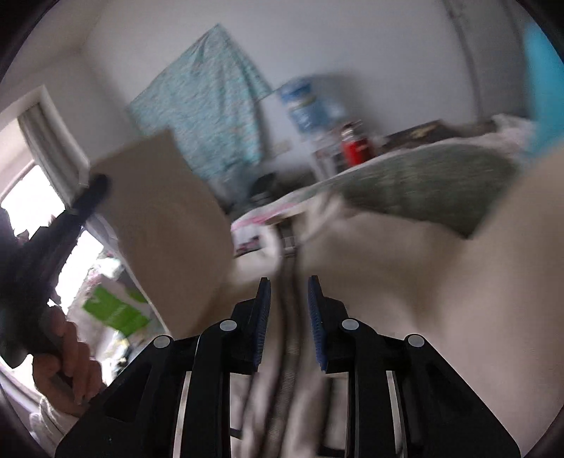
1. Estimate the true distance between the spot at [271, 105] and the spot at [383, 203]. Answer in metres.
About 1.2 meters
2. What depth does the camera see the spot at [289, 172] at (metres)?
About 1.7 meters
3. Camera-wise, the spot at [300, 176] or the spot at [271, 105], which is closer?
The spot at [271, 105]
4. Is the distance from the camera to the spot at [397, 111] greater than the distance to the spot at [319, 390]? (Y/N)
Y
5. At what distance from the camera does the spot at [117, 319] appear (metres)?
About 0.5 meters
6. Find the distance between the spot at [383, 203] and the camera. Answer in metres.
About 0.3 meters
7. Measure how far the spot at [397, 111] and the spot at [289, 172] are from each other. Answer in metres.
About 1.0 meters
